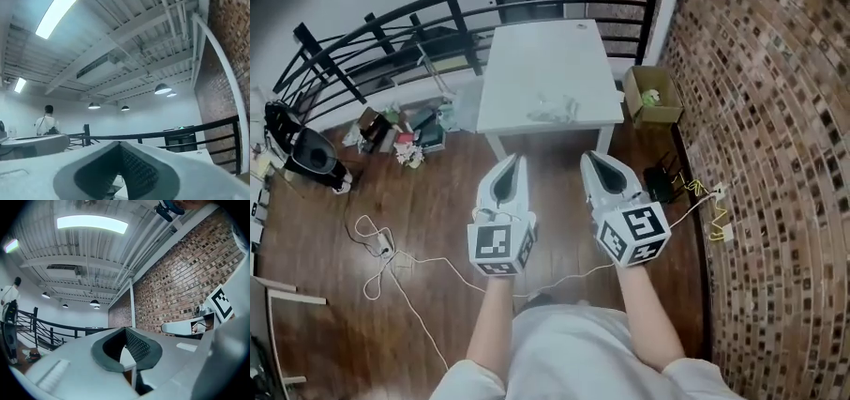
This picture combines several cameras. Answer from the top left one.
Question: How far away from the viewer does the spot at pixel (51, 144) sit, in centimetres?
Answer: 12.9 centimetres.

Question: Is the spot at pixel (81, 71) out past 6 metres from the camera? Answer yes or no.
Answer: No.

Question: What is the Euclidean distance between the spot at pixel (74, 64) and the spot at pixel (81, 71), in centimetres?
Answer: 45.8 centimetres.

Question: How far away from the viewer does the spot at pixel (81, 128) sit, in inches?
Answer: 198.8 inches.

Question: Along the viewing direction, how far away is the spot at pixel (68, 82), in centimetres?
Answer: 381.4 centimetres.

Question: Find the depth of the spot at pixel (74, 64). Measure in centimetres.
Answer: 248.9 centimetres.

